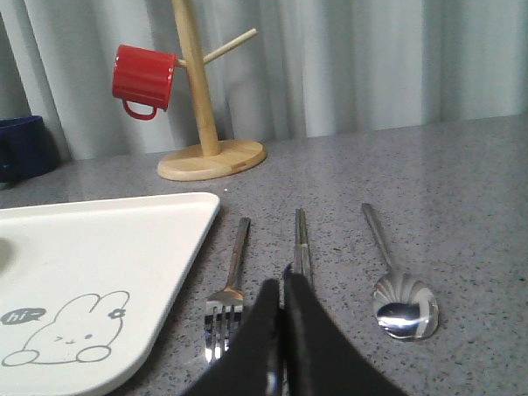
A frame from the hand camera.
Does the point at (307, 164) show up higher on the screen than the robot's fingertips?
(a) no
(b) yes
b

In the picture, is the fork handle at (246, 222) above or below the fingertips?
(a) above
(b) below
a

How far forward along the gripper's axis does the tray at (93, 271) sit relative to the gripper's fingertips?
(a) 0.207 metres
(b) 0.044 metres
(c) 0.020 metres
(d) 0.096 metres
a

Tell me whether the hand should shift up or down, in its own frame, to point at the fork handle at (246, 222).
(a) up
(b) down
b

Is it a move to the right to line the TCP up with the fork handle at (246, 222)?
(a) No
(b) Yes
a

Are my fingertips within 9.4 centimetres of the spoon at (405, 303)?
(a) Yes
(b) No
b

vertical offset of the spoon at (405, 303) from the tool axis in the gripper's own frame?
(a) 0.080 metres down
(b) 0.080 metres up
a

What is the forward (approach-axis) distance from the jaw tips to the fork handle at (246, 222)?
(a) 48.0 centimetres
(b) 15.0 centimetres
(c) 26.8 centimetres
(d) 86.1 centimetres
c

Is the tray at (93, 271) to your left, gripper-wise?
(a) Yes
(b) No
a

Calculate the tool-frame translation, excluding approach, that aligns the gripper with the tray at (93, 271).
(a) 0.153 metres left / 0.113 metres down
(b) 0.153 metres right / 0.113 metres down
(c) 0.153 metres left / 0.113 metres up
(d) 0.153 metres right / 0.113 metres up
a

